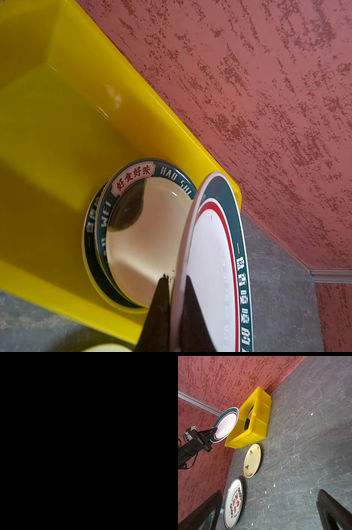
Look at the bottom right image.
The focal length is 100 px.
**Question:** if the hand moves 600 mm straight ahead, does it still fall short of the plastic bin near [259, 428]
**Answer:** Nope.

**Question:** Gripper needs to go left or right to reach the plastic bin near [259, 428]?
**Answer:** left

